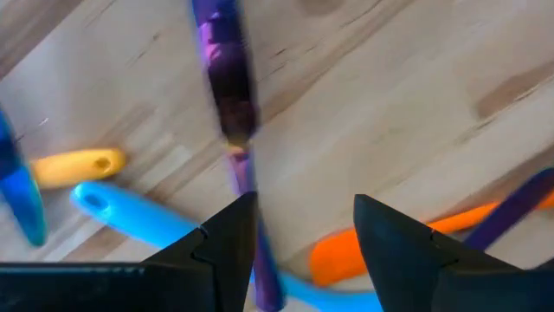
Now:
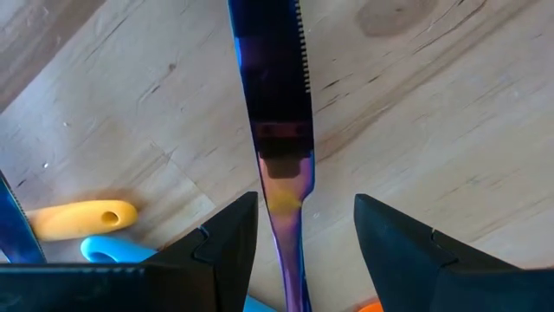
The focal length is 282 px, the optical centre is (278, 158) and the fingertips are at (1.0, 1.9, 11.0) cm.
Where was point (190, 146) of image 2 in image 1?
[169, 104]
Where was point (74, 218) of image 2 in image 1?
[70, 166]
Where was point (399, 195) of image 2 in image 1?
[339, 142]
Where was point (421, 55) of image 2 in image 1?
[346, 30]
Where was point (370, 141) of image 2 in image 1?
[313, 98]
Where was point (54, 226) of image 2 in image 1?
[52, 172]
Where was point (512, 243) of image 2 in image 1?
[428, 183]
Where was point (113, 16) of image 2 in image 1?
out of view
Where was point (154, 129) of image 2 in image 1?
[140, 89]
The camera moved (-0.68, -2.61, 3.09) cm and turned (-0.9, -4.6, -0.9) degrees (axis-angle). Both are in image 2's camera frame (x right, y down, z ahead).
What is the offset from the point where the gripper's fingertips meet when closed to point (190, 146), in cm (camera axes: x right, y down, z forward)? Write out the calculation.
Same point in image 1: (169, 104)
Lens distortion: small
Corrected for the turn = (169, 104) rotated by (0.9, 4.6, 0.9) degrees = (195, 99)
Parallax in y = 99 − 146 = -47 px
Pixels from centre = 99 − 158 = -59 px
Depth = (focal length × move down − pixels from centre × move ahead) ÷ parallax = (282 × (-2.61) − (-59) × 3.09) ÷ (-47) = (-736.02 − (-182.31)) ÷ (-47) = -553.71 ÷ (-47) = 11.8 cm
Right of the camera = (x − centre x) × depth ÷ focal length = (190 − 278) × 11.8 ÷ 282 = -3.7 cm
Down from the camera = (y − centre y) × depth ÷ focal length = (146 − 158) × 11.8 ÷ 282 = -0.5 cm
Offset = (right, down, depth) − fingertips = (-3.7, -0.5, 11.8) − (1.0, 1.9, 11.0) = (-4.7, -2.4, 0.8) cm
Between the fingers? no
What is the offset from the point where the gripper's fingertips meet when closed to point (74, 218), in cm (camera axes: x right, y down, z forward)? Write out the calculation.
Same point in image 1: (70, 166)
Lens distortion: small
Corrected for the turn = (70, 166) rotated by (0.9, 4.6, 0.9) degrees = (103, 158)
Parallax in y = 158 − 218 = -60 px
Pixels from centre = 158 − 158 = 0 px
Depth = (focal length × move down − pixels from centre × move ahead) ÷ parallax = (282 × (-2.61) − 0 × 3.09) ÷ (-60) = (-736.02 − 0) ÷ (-60) = -736.02 ÷ (-60) = 12.3 cm
Right of the camera = (x − centre x) × depth ÷ focal length = (74 − 278) × 12.3 ÷ 282 = -8.9 cm
Down from the camera = (y − centre y) × depth ÷ focal length = (218 − 158) × 12.3 ÷ 282 = 2.6 cm
Offset = (right, down, depth) − fingertips = (-8.9, 2.6, 12.3) − (1.0, 1.9, 11.0) = (-9.9, 0.7, 1.3) cm
Between the fingers? no
